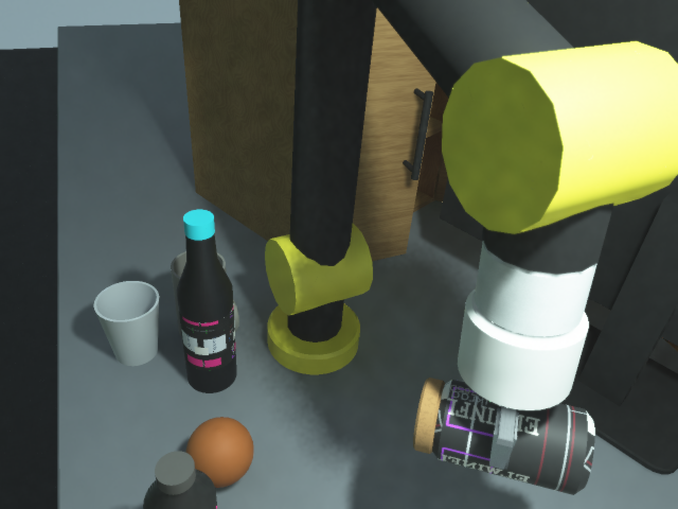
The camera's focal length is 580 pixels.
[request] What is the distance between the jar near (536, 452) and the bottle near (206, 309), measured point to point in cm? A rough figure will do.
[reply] Best guess: 36 cm.
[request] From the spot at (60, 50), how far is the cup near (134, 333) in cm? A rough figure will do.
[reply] Estimated: 124 cm.
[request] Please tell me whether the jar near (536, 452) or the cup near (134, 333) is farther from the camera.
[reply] It's the cup.
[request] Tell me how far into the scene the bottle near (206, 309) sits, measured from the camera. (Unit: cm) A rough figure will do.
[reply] It's 61 cm away.
